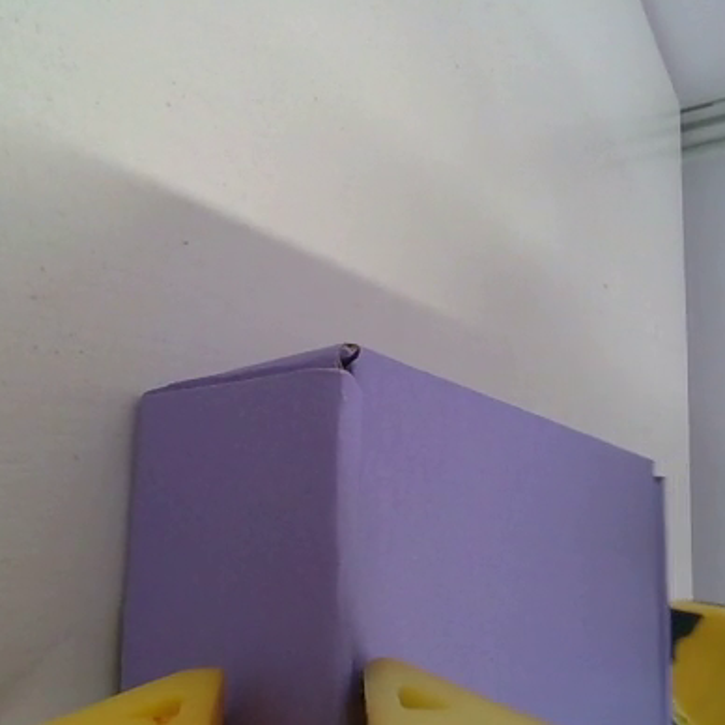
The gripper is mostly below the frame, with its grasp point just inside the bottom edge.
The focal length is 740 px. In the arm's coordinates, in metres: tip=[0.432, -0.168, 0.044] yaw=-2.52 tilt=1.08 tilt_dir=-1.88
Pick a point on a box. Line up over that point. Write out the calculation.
Box: pixel (344, 509)
Where the gripper would land: (121, 673)
Offset right in the image ≈ -0.003 m
Offset up in the image ≈ 0.025 m
Image right, in the arm's axes = (cos(yaw), sin(yaw)) = (cos(-2.52), sin(-2.52)) = (-0.813, -0.582)
Image up, in the arm's axes = (-sin(yaw), cos(yaw)) = (0.582, -0.813)
Move = offset right · image right + offset up · image up = -0.003 · (-0.813, -0.582) + 0.025 · (0.582, -0.813) = (0.017, -0.019) m
New position = tip + move = (0.432, -0.168) + (0.017, -0.019) = (0.449, -0.187) m
Distance to move = √(0.017² + (-0.019)²) = 0.025 m
Lined up to begin with (within 0.02 m)? 0.025 ≥ 0.02, so no
